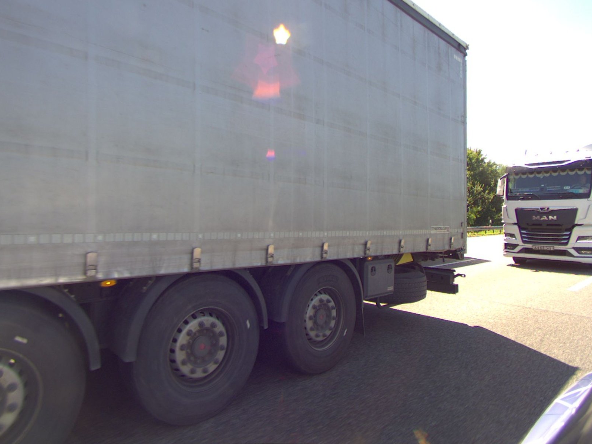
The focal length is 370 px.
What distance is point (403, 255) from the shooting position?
5470 mm

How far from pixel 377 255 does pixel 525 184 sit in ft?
38.0

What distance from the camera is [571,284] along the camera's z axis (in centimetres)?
874

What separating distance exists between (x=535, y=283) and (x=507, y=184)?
17.2 ft

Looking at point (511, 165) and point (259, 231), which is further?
point (511, 165)

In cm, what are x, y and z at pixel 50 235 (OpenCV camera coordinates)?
(-124, 6, 178)

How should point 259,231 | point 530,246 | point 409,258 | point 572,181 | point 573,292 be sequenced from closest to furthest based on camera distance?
point 259,231 → point 409,258 → point 573,292 → point 530,246 → point 572,181

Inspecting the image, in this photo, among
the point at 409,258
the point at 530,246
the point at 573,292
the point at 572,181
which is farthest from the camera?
the point at 572,181

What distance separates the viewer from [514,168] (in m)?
12.6

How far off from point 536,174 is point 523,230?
1.76 metres

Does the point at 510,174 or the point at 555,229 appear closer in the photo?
the point at 555,229

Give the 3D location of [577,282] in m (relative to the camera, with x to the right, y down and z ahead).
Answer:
(6.39, 1.33, 8.85)

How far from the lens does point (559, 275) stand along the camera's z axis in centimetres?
1005

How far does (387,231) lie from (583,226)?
10.3 m

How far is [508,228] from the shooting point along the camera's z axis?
1267 cm

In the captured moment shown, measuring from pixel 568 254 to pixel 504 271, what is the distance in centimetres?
251

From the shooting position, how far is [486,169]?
5068 centimetres

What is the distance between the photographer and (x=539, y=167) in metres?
12.1

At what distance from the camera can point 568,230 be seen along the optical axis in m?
11.4

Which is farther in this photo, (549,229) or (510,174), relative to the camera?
(510,174)

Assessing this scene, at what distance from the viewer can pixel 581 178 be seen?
1293 cm

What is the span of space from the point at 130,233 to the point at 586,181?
14008 millimetres

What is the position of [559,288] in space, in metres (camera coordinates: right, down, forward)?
(5.54, 1.35, 8.18)
